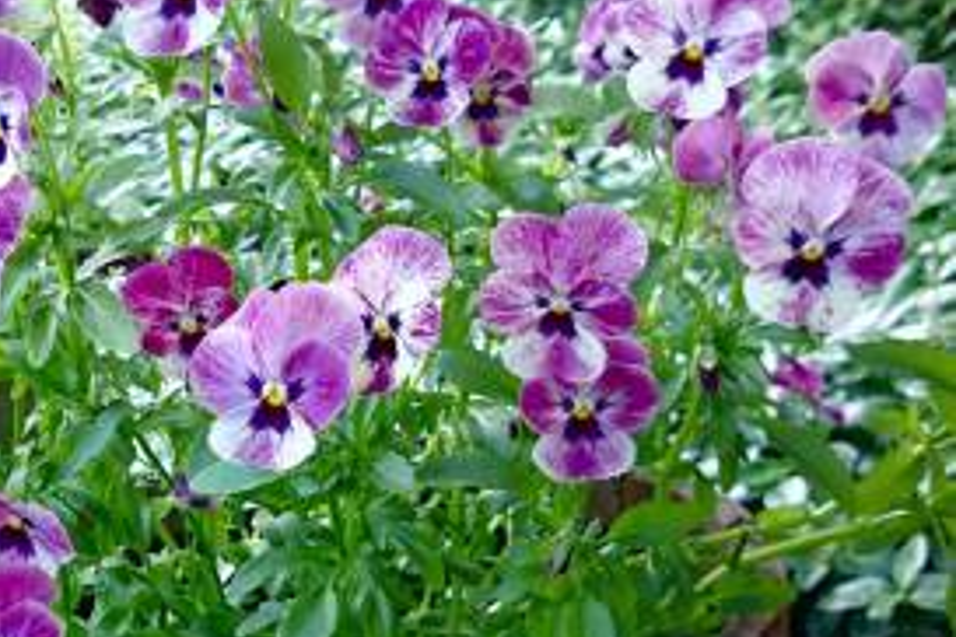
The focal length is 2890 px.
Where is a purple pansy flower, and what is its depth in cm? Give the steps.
Pixel: (278, 372)
Endpoints: (225, 456), (330, 288)
Size in pixels = √((330 − 225)² + (456 − 288)²) = 198 px
Physical size ≈ 6.1 cm
Depth = focal length × physical size ÷ size in pixels = 2890 × 6.1 ÷ 198 = 89.0 cm
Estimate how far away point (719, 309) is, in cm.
101.3
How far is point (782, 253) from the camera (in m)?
0.934
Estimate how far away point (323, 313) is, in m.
0.887
